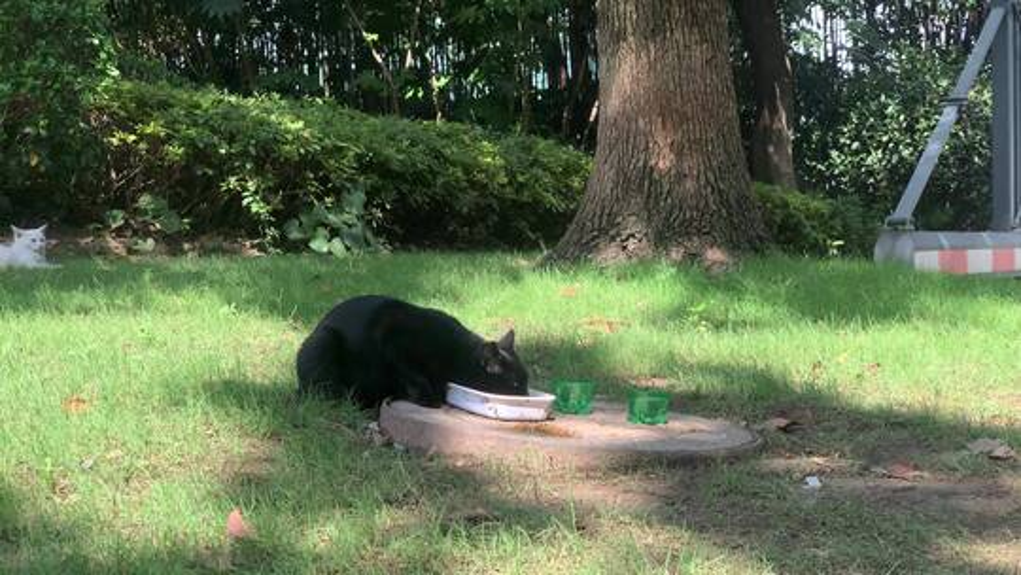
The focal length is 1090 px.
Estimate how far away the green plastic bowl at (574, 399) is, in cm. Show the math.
Edge pixels: (555, 397), (594, 397)
True size ≈ 13.4 cm
Size in pixels = 594 − 555 = 39 px
Depth = focal length × true size ÷ size in pixels = 1090 × 13.4 ÷ 39 = 374.5 cm
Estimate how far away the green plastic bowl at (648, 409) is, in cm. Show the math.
Edge pixels: (627, 406), (668, 406)
True size ≈ 13.6 cm
Size in pixels = 668 − 627 = 41 px
Depth = focal length × true size ÷ size in pixels = 1090 × 13.6 ÷ 41 = 361.6 cm
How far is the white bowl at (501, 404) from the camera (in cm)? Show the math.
Edge pixels: (446, 399), (553, 407)
True size ≈ 35.0 cm
Size in pixels = √((553 − 446)² + (407 − 399)²) = 107 px
Depth = focal length × true size ÷ size in pixels = 1090 × 35.0 ÷ 107 = 356.5 cm
